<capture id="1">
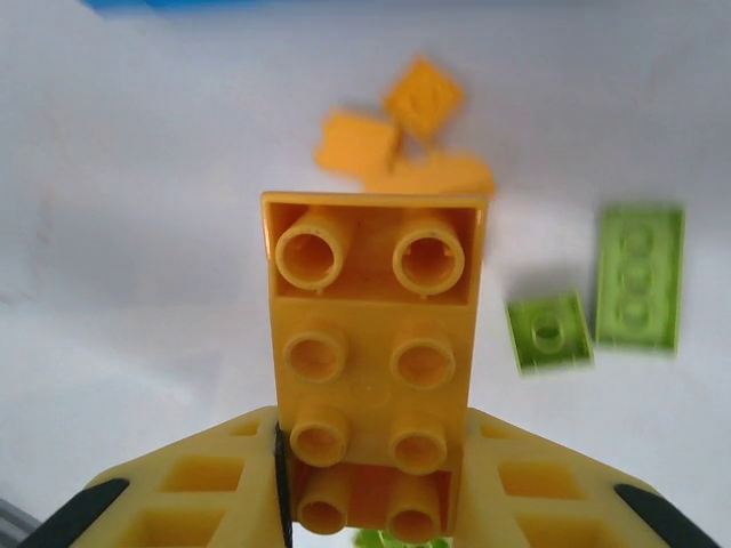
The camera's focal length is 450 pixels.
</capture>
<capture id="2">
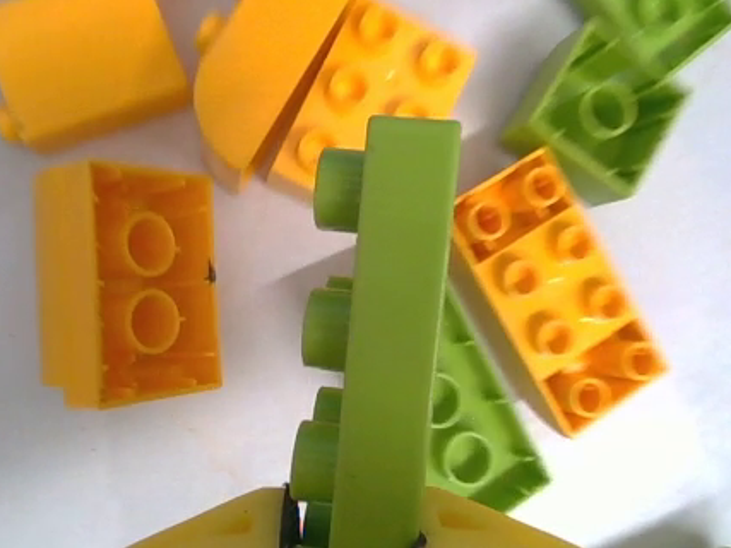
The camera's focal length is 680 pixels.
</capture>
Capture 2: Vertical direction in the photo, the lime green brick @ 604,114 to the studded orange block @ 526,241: down.
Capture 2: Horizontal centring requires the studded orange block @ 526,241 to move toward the left.
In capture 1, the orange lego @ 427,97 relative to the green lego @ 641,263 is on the left.
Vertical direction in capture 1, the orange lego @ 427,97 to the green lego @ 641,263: down.
